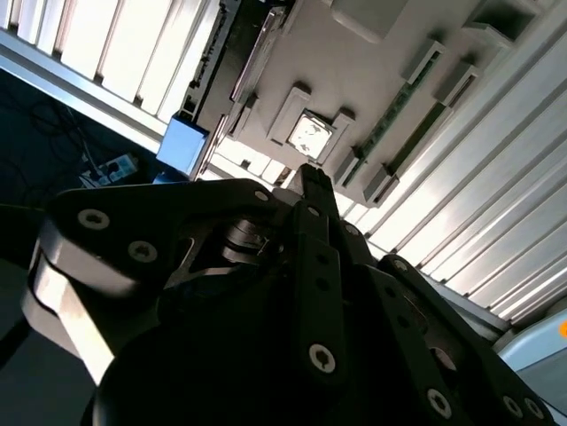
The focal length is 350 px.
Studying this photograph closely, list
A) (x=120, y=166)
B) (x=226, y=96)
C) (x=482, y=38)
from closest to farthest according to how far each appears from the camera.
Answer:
(x=226, y=96) → (x=482, y=38) → (x=120, y=166)

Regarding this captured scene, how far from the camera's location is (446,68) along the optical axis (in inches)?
11.69

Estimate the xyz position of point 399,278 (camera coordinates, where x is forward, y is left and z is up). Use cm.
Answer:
(12.1, -4.0, -2.3)

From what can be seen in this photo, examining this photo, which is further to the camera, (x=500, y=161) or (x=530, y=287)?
(x=530, y=287)

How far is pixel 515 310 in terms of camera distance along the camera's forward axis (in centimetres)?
44.4

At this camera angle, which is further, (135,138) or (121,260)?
(135,138)

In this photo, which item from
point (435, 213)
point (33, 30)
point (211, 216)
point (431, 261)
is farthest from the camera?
point (431, 261)

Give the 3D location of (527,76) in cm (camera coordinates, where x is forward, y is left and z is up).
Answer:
(30.5, -21.6, 11.8)

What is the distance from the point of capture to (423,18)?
280 mm

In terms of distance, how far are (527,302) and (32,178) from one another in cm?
154.4

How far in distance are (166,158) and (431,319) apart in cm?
15.0

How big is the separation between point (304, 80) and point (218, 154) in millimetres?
116

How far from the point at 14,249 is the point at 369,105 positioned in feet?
5.65

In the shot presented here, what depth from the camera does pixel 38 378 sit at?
120.3 centimetres

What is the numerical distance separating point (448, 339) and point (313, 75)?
25.8 cm

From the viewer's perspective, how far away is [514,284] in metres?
0.42

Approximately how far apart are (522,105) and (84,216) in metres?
0.37

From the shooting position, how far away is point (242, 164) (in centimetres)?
36.7

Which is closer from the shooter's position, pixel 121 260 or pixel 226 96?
pixel 121 260

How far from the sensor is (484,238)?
392 mm

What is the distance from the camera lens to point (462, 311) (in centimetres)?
45.3

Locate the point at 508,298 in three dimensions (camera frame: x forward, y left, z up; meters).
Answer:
(0.435, -0.283, -0.110)

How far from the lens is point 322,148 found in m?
0.33
